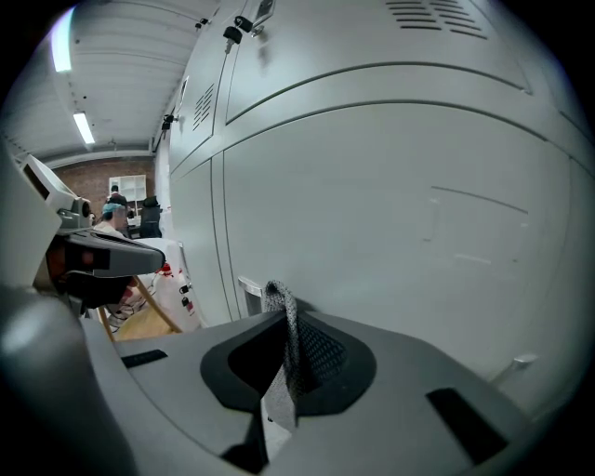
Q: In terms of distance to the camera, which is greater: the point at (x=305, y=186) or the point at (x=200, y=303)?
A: The point at (x=200, y=303).
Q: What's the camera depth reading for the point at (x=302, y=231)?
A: 100 millimeters.
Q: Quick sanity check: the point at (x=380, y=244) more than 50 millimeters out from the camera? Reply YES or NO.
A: YES.
